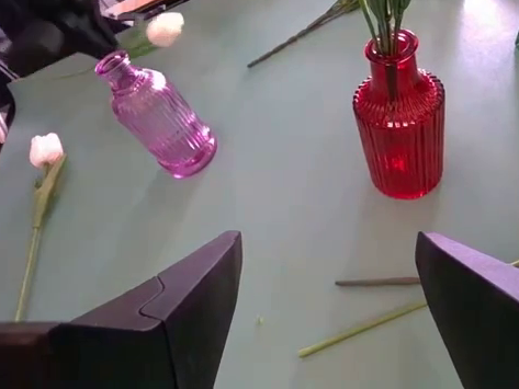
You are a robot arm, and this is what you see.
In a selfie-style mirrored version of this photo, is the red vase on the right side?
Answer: no
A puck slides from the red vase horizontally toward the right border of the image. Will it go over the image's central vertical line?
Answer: no
